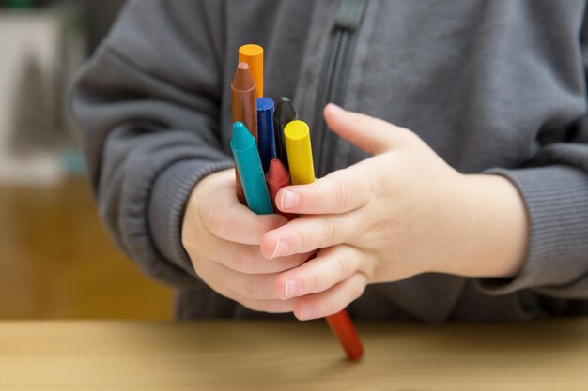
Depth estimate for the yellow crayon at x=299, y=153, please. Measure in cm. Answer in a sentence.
The yellow crayon at x=299, y=153 lies at roughly 45 centimetres from the camera.
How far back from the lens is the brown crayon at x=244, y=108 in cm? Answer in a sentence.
The distance between the lens and the brown crayon at x=244, y=108 is 45 centimetres.
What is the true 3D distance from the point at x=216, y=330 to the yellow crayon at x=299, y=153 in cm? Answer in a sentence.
A straight line from the point at x=216, y=330 to the yellow crayon at x=299, y=153 would be 17 centimetres long.
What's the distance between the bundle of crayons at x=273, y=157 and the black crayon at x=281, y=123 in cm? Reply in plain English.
Straight-line distance, the bundle of crayons at x=273, y=157 to the black crayon at x=281, y=123: 2 centimetres.
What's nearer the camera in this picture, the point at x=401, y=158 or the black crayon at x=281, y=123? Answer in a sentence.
Between the black crayon at x=281, y=123 and the point at x=401, y=158, the nearer to the camera turns out to be the black crayon at x=281, y=123.
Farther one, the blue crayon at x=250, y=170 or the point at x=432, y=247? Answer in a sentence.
Between the blue crayon at x=250, y=170 and the point at x=432, y=247, the one lying at greater depth is the point at x=432, y=247.
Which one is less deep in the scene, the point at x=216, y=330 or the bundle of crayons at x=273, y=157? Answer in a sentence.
In the comparison between the point at x=216, y=330 and the bundle of crayons at x=273, y=157, the closer to the camera is the bundle of crayons at x=273, y=157.
